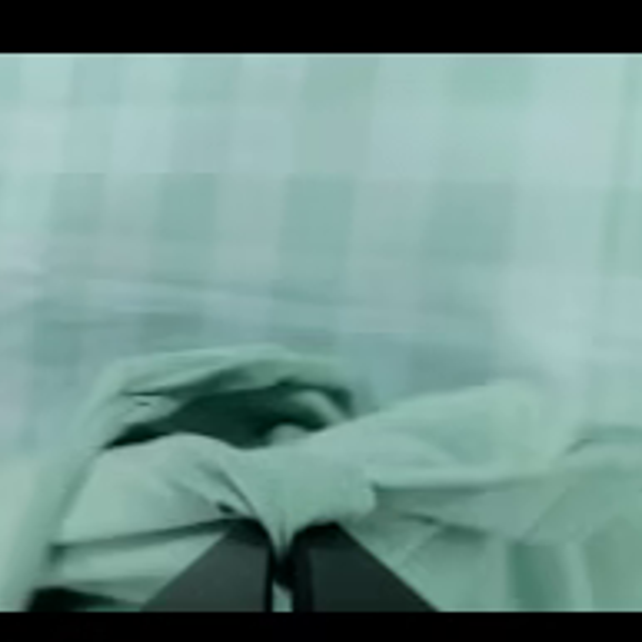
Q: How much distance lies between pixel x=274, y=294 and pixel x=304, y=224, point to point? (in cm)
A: I'd say 4.0 centimeters.
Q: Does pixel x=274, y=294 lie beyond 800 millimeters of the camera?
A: No.
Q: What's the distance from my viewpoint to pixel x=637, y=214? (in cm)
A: It's about 35.1 centimeters away.
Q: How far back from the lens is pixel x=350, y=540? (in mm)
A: 164 millimeters from the camera.
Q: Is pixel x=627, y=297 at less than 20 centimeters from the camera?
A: No.
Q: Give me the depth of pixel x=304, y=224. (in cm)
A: 41.0 centimeters or so.
